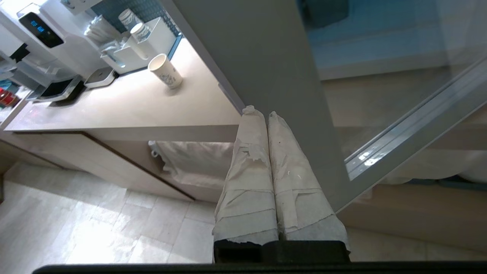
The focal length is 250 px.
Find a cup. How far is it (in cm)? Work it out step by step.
Pixel: (161, 67)
Edge pixels: (153, 58), (179, 84)
Apparent span = sqrt((179 - 153)^2 + (84 - 58)^2) = 37 px
Real span ≈ 11.1 cm
Depth = focal length * real span / apparent span = 250 * 11.1 / 37 = 75.0 cm
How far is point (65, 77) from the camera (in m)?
1.203
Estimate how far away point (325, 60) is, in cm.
50.4
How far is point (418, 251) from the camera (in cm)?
102.3
